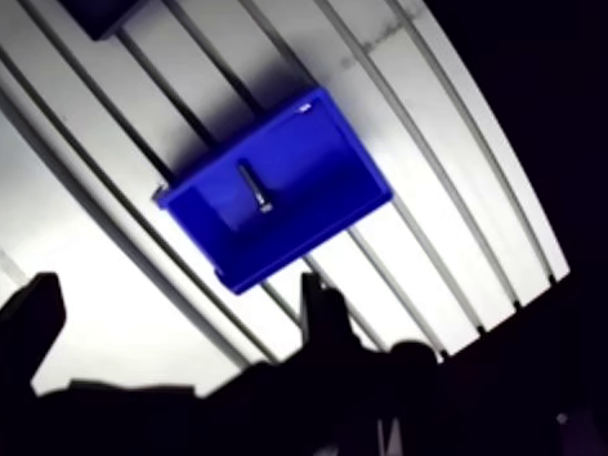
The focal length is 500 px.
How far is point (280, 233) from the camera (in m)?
0.422
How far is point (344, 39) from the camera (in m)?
0.398
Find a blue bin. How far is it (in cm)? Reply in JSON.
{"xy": [287, 184], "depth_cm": 43.9}
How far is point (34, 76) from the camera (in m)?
0.401
